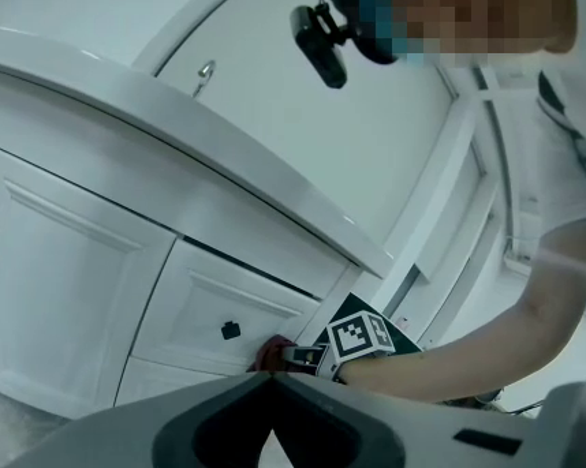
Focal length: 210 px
- i need the depth for the spot at pixel [398, 190]
In inches, please. Answer in a sentence.
- It's about 53.3 inches away.
- Let me know how far beyond the spot at pixel [302, 364] the spot at pixel [372, 223] sits along the viewing direction. In inches, please. Answer in a sentence.
- My estimate is 39.8 inches.
- Checking: how far is the spot at pixel [302, 364] from the spot at pixel [421, 307], in inches? Tell me briefly.
- Straight line: 81.4 inches.
- I wonder if the spot at pixel [310, 302] is further away from the camera than the spot at pixel [239, 330]. (Y/N)
- Y
- whether the spot at pixel [190, 310] is farther from the viewer than the spot at pixel [421, 307]
(Y/N)
- N
- need distance the spot at pixel [190, 310] to the spot at pixel [239, 330]
In inches, please. Answer in a sentence.
- I'd say 3.5 inches.
- Can you estimate how far the spot at pixel [372, 223] is from the spot at pixel [398, 190], in inches? Tell me briefly.
- About 12.0 inches, straight-line.
